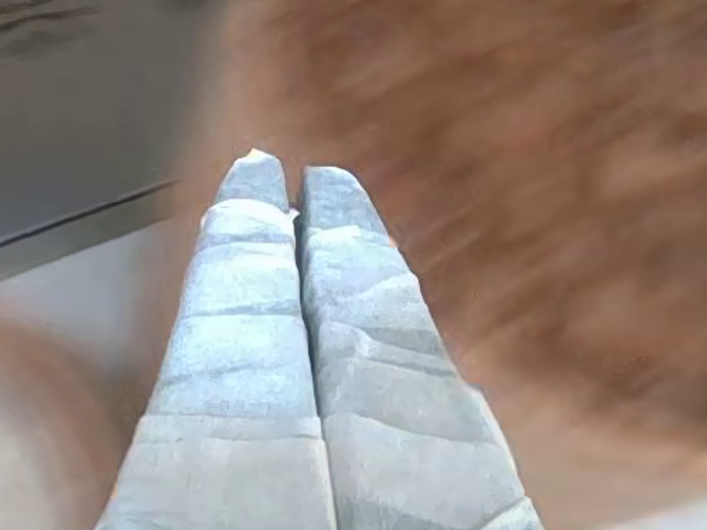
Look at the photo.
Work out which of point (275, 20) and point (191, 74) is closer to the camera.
point (275, 20)

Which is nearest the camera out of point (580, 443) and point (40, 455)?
point (580, 443)

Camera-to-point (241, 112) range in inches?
11.8 inches

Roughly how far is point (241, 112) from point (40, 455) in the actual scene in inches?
8.4 inches

